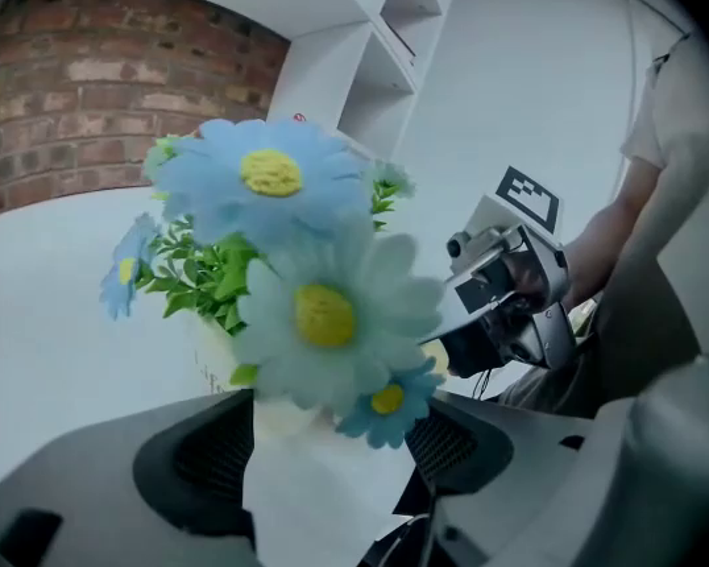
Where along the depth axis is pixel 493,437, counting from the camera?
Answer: Depth: 1.6 in.
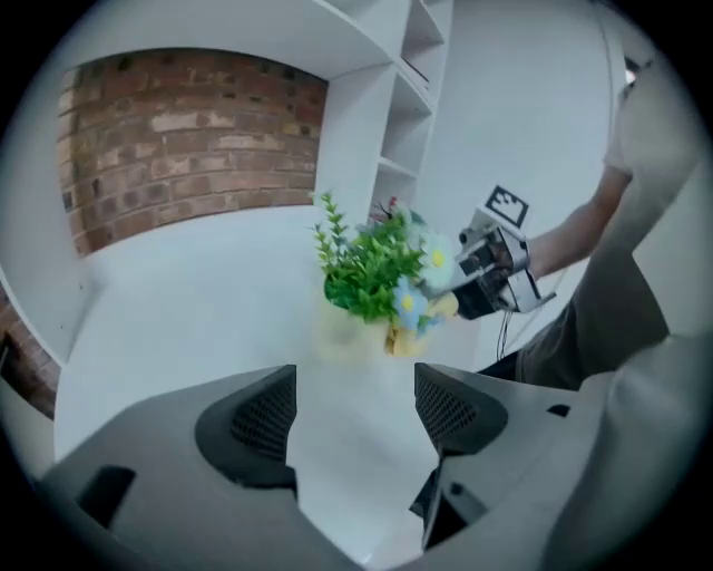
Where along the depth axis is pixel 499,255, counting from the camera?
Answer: Depth: 6.4 in.
